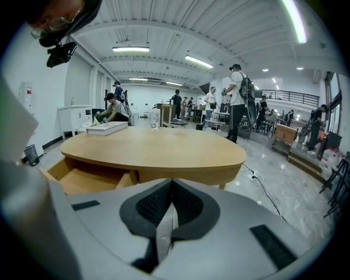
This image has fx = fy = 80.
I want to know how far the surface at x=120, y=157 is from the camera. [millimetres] The camera is 218 millimetres from the surface at x=120, y=157.
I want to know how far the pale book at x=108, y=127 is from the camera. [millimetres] The camera is 410 millimetres from the pale book at x=108, y=127.
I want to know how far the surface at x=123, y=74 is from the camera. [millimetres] The camera is 3673 millimetres from the surface at x=123, y=74.
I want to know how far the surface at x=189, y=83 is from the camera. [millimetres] The camera is 4802 millimetres from the surface at x=189, y=83.
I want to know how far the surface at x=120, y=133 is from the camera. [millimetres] The camera is 448 millimetres from the surface at x=120, y=133.
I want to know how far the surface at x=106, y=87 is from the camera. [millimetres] The camera is 3570 millimetres from the surface at x=106, y=87.
